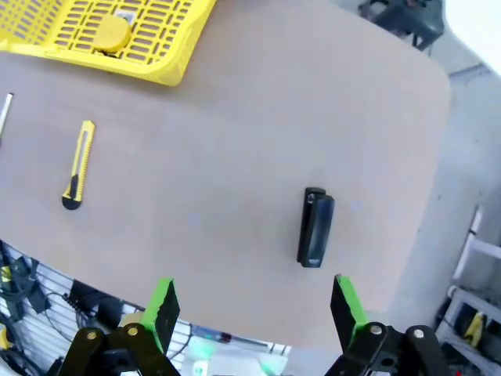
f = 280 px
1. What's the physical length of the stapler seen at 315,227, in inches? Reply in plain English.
In the real world, the longest dimension of the stapler seen at 315,227 is about 4.7in.
